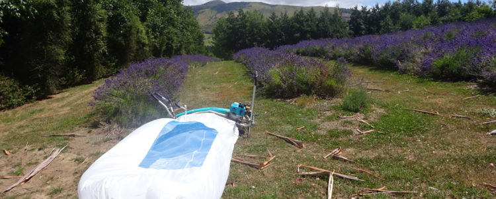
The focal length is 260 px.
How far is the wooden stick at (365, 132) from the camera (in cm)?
476.4
